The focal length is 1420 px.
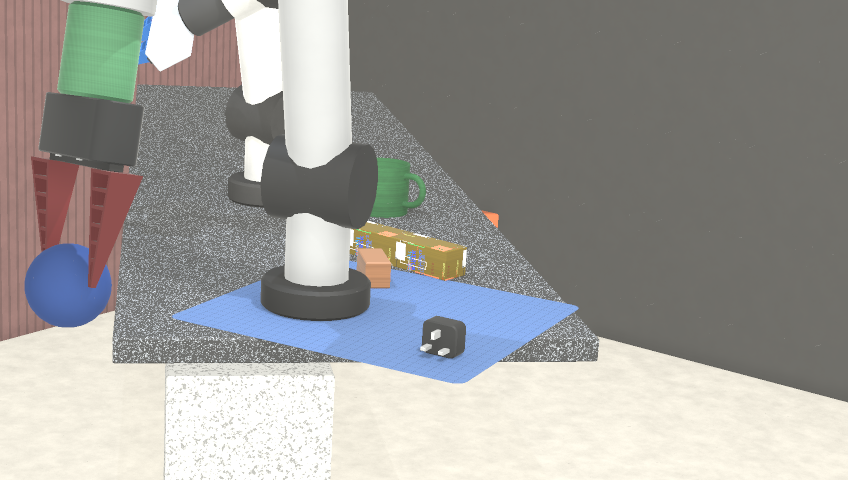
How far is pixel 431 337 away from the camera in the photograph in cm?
152.8

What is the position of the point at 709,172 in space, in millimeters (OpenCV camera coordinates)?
(875, -207, 4360)

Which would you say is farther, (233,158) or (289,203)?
(233,158)

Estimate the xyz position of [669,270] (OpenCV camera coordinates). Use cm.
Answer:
(77.6, 9.6, 449.7)

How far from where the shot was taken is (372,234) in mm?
1903

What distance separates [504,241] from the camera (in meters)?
2.057

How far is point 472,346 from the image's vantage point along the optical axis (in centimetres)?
158.6

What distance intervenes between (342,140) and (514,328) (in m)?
0.296

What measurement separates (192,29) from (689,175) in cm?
276.8

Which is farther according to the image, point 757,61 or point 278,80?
point 757,61

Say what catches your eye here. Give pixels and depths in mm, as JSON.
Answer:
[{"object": "box", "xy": [412, 250], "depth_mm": 1862}, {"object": "plug", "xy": [443, 337], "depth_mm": 1538}]

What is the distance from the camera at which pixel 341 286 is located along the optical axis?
5.446ft

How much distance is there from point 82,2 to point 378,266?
0.721 m

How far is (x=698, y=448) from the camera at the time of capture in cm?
380.0

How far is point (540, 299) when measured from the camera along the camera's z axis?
178.0 cm

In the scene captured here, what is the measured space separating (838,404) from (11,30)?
8.698 ft

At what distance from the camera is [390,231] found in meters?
1.911

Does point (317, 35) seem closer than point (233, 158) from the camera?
Yes
